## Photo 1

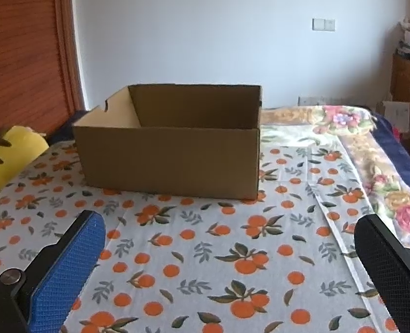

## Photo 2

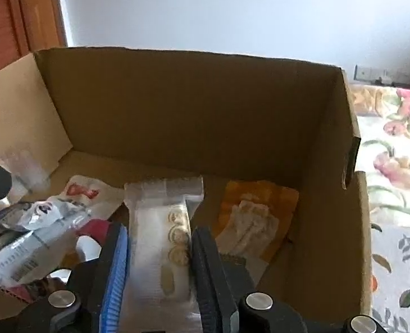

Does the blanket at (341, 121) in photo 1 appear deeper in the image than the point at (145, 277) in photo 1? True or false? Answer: True.
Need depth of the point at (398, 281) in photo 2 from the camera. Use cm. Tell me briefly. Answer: Looks like 23.0cm.
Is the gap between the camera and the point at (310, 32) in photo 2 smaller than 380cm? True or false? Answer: True.
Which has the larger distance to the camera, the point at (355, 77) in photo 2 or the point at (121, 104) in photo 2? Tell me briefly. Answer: The point at (355, 77) in photo 2, I'd say.
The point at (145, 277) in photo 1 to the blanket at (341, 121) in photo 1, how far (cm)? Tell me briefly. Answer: approx 125.9cm
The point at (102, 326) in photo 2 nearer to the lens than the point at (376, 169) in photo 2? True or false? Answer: True.
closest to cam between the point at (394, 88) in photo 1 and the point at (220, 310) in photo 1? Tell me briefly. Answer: I'd say the point at (220, 310) in photo 1.
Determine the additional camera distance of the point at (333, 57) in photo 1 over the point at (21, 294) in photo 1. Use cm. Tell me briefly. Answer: 191.4cm more distance.
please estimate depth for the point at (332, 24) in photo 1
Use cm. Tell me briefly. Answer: Around 185.7cm.
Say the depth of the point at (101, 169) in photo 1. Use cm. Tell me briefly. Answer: About 49.3cm.
